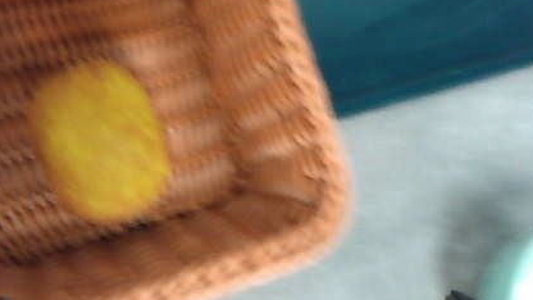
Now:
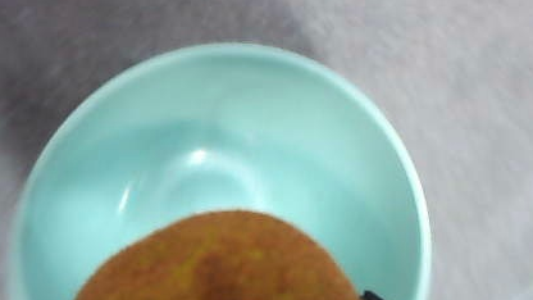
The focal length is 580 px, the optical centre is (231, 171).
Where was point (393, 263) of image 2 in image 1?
out of view
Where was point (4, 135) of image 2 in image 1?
[435, 227]
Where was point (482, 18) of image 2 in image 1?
out of view
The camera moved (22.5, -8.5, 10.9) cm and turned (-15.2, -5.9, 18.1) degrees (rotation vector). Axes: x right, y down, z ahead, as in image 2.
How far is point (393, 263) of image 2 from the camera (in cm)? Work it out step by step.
Same point in image 1: out of view, so can't triangulate
Depth by eye: about 18.5 cm
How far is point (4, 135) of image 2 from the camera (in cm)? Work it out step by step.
Same point in image 1: (435, 227)
Lens distortion: small
Corrected for the turn = (435, 227) rotated by (15.2, 5.9, -18.1) degrees = (493, -8)
Shift in x = 493 - 4 = 489 px
Pixels from centre = 493 - 231 = 262 px
Depth = (focal length * move right - pixels from centre * move ahead) / shift = (580 * 22.5 - 262 * 10.9) / 489 = (13050 - 2855.8) / 489 = 10194.2 / 489 = 20.8 cm
